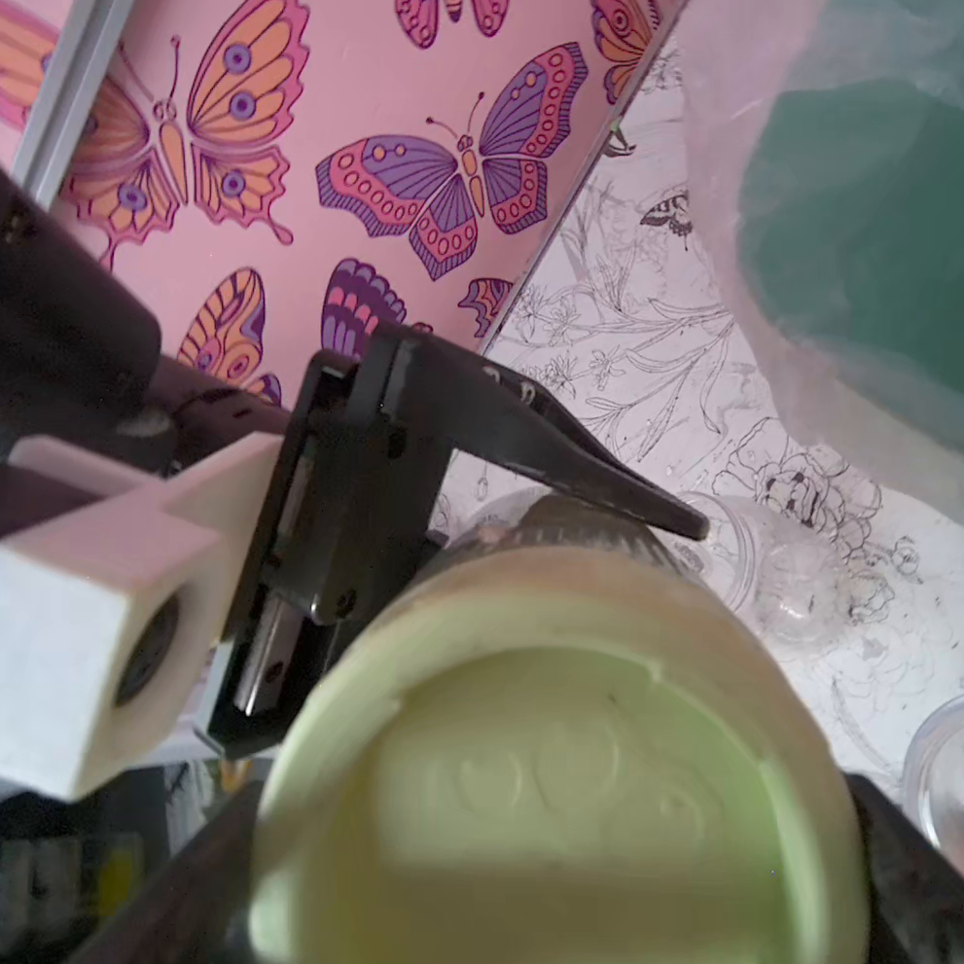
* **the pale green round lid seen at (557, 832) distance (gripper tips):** 1.0 centimeters
